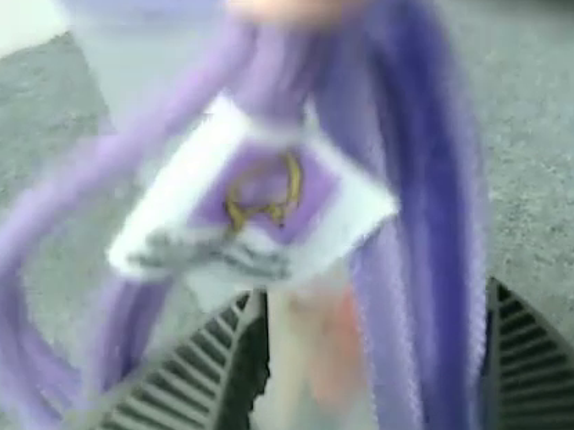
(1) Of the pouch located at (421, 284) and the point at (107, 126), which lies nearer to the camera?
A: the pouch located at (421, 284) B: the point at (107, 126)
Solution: A: the pouch located at (421, 284)
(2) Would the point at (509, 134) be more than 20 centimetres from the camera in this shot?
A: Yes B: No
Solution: A: Yes
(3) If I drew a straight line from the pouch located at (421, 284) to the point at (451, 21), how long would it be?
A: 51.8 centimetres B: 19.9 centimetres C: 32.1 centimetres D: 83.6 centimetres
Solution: A: 51.8 centimetres
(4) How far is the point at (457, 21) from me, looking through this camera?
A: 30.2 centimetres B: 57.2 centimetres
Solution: B: 57.2 centimetres
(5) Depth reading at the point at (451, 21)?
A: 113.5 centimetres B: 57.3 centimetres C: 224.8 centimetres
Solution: B: 57.3 centimetres
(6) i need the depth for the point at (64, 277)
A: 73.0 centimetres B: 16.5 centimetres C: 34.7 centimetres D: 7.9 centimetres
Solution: C: 34.7 centimetres
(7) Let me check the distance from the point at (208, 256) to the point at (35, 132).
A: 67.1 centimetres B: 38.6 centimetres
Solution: B: 38.6 centimetres
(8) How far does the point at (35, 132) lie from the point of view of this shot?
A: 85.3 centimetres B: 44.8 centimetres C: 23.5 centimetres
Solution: B: 44.8 centimetres
